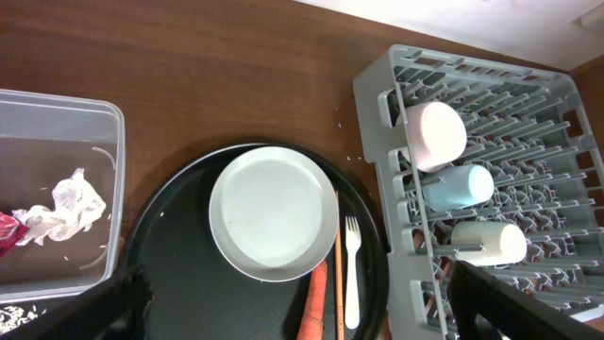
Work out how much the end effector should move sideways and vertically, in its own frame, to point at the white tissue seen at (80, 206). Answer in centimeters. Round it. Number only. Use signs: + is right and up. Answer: -26, -12
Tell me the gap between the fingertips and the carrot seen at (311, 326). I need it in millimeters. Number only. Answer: 344
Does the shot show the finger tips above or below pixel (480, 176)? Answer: below
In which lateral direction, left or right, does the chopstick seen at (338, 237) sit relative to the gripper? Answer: right
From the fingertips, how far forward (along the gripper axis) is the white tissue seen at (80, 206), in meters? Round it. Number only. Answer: 0.22
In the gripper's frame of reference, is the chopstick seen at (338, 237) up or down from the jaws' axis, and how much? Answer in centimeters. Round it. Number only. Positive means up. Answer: -22
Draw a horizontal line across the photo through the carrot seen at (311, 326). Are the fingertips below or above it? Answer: above
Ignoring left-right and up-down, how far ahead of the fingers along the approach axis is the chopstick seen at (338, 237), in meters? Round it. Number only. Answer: 0.30
